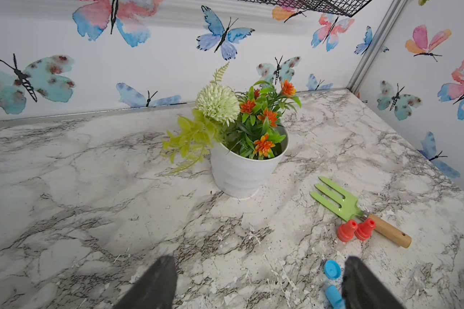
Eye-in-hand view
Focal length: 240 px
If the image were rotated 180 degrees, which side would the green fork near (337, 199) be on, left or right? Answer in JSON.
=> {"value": "left"}
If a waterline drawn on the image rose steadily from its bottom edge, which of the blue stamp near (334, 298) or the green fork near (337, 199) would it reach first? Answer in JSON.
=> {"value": "the blue stamp"}
